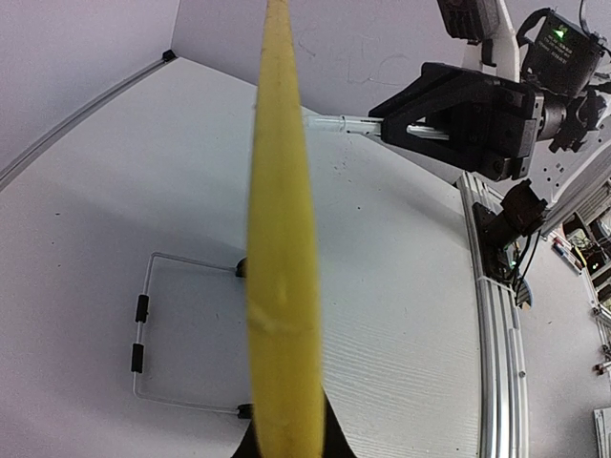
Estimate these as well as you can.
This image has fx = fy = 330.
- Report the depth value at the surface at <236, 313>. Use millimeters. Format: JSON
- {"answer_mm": 333}
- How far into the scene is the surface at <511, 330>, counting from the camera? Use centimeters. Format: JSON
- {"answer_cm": 44.6}
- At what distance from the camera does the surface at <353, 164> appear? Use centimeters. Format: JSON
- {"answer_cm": 58.6}
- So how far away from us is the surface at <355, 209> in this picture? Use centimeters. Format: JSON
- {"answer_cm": 50.6}
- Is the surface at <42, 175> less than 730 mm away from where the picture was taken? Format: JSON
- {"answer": true}
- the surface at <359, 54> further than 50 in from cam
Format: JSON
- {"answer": false}
